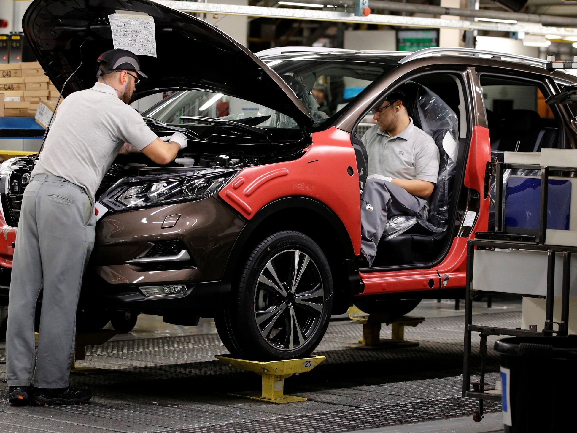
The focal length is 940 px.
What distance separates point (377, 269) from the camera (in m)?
6.23

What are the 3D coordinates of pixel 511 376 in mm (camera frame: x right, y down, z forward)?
(950, 683, 4001)

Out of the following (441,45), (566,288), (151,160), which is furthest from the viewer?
(441,45)

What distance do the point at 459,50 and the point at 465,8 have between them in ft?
15.9

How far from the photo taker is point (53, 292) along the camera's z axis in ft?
17.3

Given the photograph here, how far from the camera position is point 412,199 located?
671cm

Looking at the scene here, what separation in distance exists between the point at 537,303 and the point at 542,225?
85 cm

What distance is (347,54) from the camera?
6.84 meters

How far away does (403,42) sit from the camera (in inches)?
681

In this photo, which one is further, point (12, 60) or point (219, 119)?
point (12, 60)

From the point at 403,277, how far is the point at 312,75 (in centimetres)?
160

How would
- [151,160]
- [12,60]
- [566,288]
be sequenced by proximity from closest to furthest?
1. [566,288]
2. [151,160]
3. [12,60]

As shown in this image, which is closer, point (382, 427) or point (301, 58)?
point (382, 427)

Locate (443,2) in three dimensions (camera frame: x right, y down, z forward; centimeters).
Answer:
(271, -373, 1637)

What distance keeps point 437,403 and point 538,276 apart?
134 cm

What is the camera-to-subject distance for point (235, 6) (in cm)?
875

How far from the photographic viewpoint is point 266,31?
18.7 metres

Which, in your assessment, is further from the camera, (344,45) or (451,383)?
(344,45)

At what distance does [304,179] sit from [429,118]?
1.84 m

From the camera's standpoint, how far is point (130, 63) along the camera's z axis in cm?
558

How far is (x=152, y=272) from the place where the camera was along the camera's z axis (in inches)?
204

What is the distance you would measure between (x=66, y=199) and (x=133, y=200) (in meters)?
0.37

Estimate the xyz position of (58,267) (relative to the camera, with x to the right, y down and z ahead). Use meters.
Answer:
(-1.28, 0.28, 5.20)
